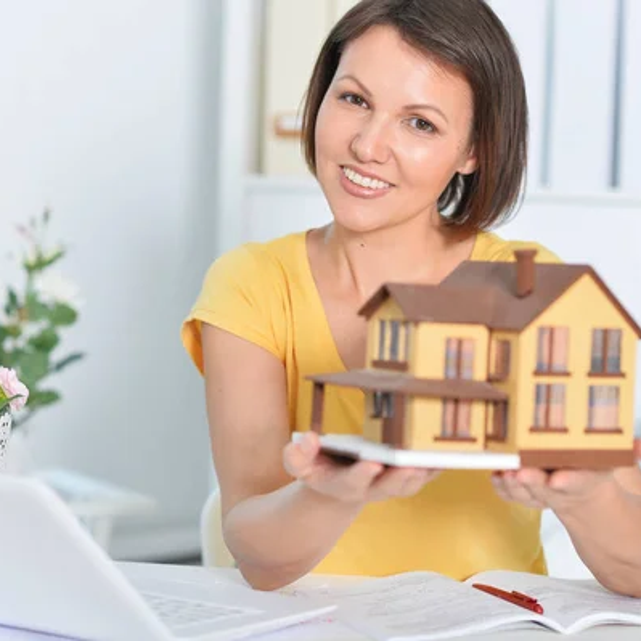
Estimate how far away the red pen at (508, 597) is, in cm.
170.6
